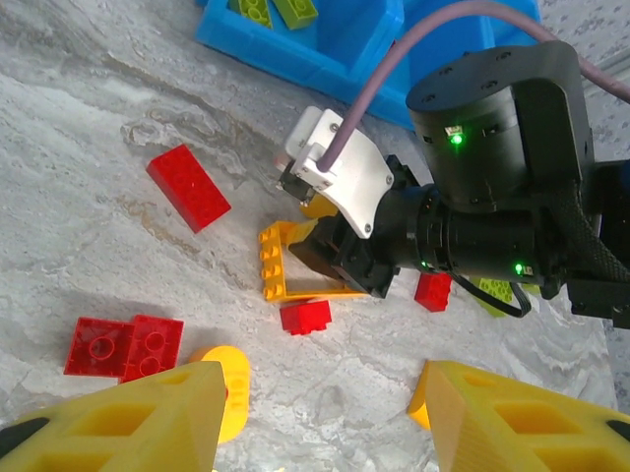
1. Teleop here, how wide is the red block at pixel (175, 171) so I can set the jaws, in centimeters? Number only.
3.4
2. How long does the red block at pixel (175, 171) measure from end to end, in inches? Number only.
2.4
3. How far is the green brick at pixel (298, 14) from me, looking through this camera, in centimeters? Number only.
40.7
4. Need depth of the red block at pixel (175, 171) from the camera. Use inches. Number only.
11.6
